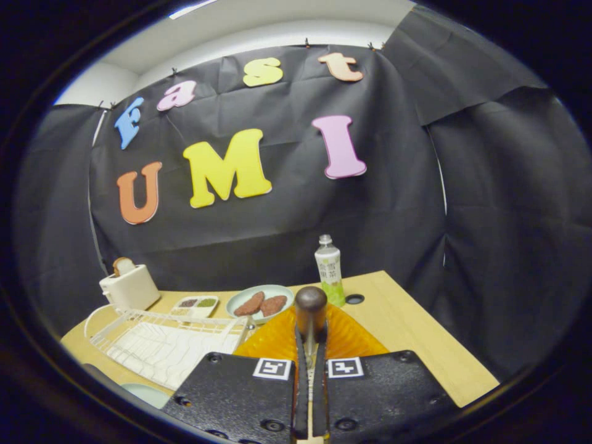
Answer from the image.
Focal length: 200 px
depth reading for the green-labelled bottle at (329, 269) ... 16.6 inches
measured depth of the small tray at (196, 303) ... 20.9 inches
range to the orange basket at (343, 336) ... 3.7 inches
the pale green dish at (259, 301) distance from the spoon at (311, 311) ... 18.9 inches
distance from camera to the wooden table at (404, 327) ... 11.1 inches
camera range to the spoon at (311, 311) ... 3.7 inches
